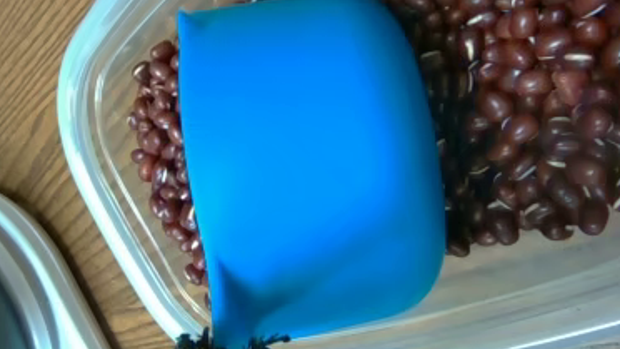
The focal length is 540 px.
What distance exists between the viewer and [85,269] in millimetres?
308

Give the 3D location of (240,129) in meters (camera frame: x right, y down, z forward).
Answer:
(-0.014, -0.009, 0.108)

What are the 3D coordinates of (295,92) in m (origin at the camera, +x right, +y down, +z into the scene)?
(-0.003, -0.017, 0.111)

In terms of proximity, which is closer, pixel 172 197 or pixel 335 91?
pixel 335 91

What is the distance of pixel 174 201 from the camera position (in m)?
0.163

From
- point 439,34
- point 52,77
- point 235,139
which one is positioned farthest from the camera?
point 52,77

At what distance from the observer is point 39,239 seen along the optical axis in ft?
0.977

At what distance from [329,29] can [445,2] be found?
2.9cm

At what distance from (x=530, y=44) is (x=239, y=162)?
67 millimetres

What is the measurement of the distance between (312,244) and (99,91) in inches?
3.51

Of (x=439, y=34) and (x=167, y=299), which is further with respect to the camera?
(x=167, y=299)

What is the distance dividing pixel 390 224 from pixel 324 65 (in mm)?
35

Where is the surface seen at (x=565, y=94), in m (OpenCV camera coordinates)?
(0.052, -0.016, 0.118)

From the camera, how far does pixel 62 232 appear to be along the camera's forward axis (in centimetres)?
30.9

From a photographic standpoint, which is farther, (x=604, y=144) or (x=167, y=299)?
(x=167, y=299)

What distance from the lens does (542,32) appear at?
11.8 cm

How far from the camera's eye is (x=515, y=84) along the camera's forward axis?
122 mm

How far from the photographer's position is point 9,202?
308mm

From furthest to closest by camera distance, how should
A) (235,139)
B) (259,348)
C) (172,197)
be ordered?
1. (172,197)
2. (235,139)
3. (259,348)

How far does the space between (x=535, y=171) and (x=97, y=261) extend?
0.249 metres

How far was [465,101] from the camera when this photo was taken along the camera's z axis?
0.424 ft

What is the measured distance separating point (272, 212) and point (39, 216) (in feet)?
0.871

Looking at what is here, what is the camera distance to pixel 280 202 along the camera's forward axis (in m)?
0.106
